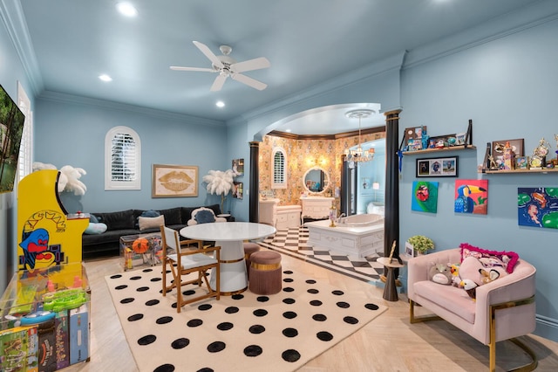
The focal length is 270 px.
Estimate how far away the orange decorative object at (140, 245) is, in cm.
429.7
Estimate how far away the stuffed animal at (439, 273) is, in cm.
254.3
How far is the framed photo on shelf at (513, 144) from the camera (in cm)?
262.8
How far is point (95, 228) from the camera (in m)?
4.641
